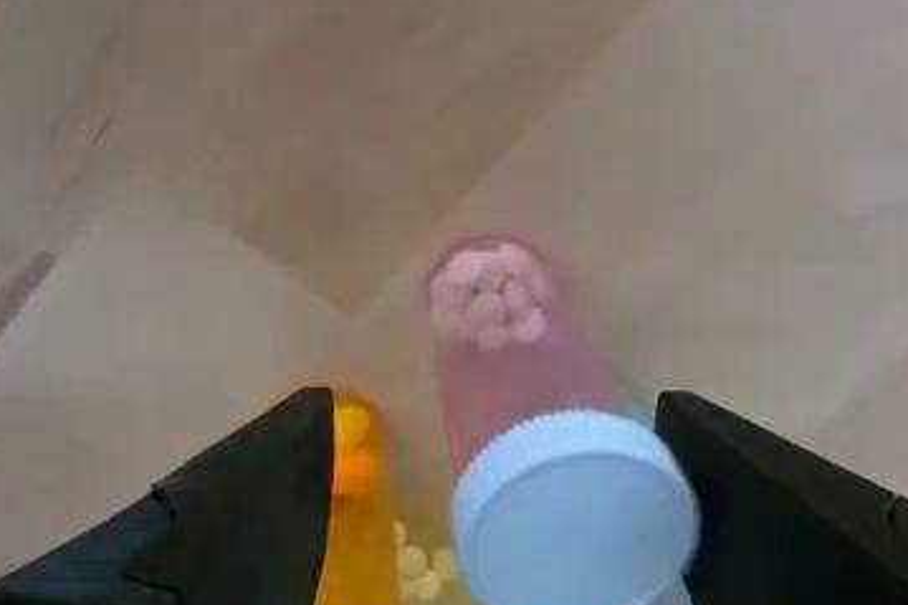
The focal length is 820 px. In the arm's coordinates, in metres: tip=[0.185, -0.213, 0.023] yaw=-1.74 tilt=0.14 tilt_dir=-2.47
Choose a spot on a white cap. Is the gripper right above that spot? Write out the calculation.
White cap: pixel (575, 520)
Spot straight below the gripper: (510, 430)
Gap right in the image ≈ 0.002 m
Gap up in the image ≈ 0.004 m
Image right, in the arm's axes = (cos(yaw), sin(yaw)) = (cos(-1.74), sin(-1.74)) = (-0.168, -0.986)
Image up, in the arm's axes = (-sin(yaw), cos(yaw)) = (0.986, -0.168)
Move = gap right × image right + gap up × image up = 0.002 × (-0.168, -0.986) + 0.004 × (0.986, -0.168) = (0.004, -0.003) m
New position = tip + move = (0.185, -0.213) + (0.004, -0.003) = (0.189, -0.216) m
Distance to move = √(0.004² + (-0.003)²) = 0.005 m
Lined up (within 0.02 m)? 0.005 < 0.02, so yes
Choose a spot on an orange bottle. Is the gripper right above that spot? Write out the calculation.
Orange bottle: pixel (355, 489)
Spot straight below the gripper: (510, 430)
Gap right in the image ≈ -0.022 m
Gap up in the image ≈ -0.032 m
Image right, in the arm's axes = (cos(yaw), sin(yaw)) = (cos(-1.74), sin(-1.74)) = (-0.168, -0.986)
Image up, in the arm's axes = (-sin(yaw), cos(yaw)) = (0.986, -0.168)
Move = gap right × image right + gap up × image up = -0.022 × (-0.168, -0.986) + (-0.032) × (0.986, -0.168) = (-0.028, 0.027) m
New position = tip + move = (0.185, -0.213) + (-0.028, 0.027) = (0.157, -0.186) m
Distance to move = √((-0.028)² + 0.027²) = 0.039 m
Lined up (within 0.02 m)? 0.039 ≥ 0.02, so no
